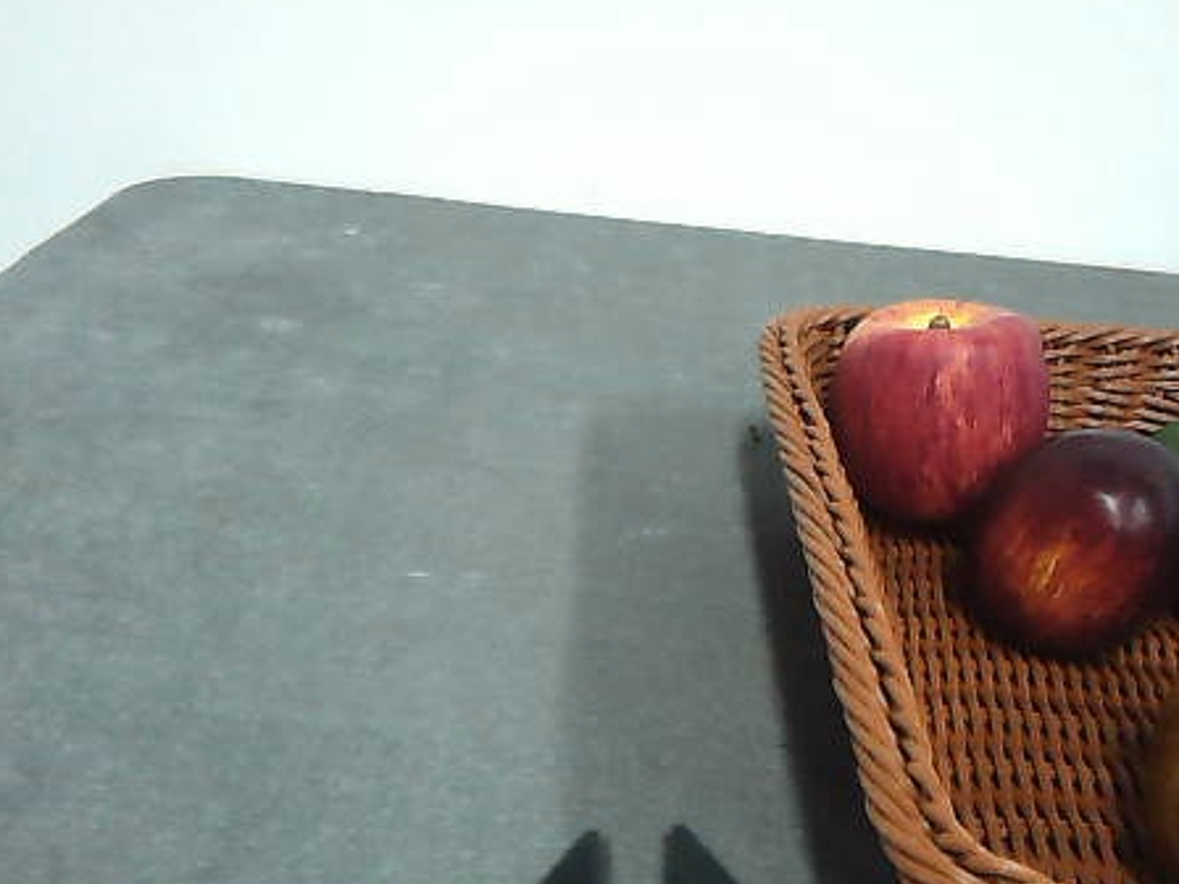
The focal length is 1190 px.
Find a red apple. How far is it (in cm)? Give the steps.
Pixel: (943, 380)
Edge pixels: (939, 301), (939, 519)
Size in pixels = 519 - 301 = 218 px
Actual size ≈ 7.0 cm
Distance from the camera = focal length * actual size / size in pixels = 1190 * 7.0 / 218 = 38.2 cm
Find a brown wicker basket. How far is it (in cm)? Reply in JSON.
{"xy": [996, 753], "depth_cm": 30.9}
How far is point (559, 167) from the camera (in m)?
0.69
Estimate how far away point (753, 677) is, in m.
0.34
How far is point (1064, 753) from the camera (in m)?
0.31
